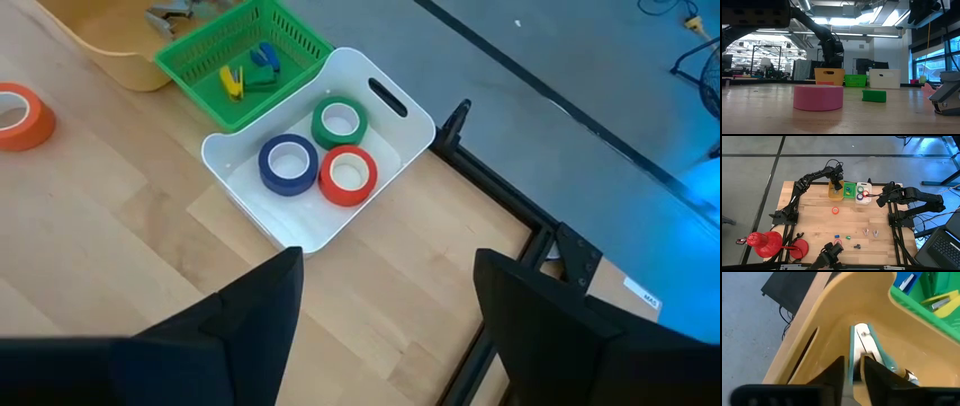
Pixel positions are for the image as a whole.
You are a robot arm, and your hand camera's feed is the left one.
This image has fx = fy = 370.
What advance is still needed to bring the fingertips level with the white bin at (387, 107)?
About 31.2 cm, forward only.
